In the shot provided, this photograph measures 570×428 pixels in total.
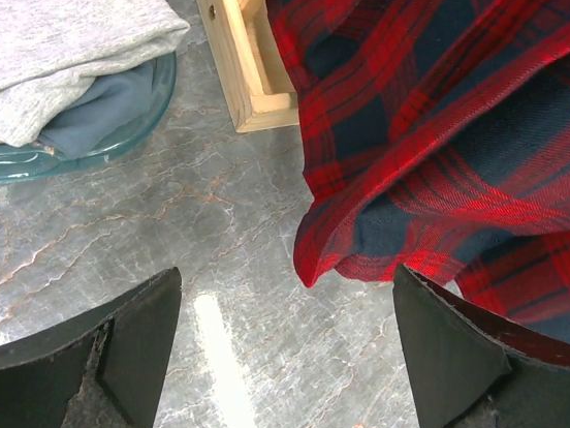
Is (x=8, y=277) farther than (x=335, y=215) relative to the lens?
Yes

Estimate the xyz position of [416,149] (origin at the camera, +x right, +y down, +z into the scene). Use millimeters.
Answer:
(56, -27, 171)

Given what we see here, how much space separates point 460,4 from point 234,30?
204 mm

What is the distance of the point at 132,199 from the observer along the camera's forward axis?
0.34 meters

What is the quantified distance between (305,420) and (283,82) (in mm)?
332

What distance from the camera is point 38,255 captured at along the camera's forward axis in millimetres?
303

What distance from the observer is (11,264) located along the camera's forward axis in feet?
0.97

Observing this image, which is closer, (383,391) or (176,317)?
(176,317)

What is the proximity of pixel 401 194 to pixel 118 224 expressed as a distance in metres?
0.24

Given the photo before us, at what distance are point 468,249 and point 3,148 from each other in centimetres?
27.9

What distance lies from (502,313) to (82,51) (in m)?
0.29

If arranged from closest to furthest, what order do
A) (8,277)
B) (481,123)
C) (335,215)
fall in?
(481,123) < (335,215) < (8,277)

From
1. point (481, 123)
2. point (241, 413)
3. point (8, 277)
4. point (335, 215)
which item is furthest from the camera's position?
point (241, 413)

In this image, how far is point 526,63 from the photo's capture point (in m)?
0.15

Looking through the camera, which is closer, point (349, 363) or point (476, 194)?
point (476, 194)

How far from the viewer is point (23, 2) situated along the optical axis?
0.24 metres

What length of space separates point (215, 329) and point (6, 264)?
167 mm

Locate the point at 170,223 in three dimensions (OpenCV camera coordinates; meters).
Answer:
(-0.099, 0.009, 0.353)

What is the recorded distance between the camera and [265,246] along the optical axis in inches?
15.36

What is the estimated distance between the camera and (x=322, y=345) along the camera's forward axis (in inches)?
15.67

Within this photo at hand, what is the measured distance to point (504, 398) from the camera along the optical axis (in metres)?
0.07

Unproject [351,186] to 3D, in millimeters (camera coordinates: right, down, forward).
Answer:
(33, -13, 200)

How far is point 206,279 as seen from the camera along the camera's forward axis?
1.173 ft
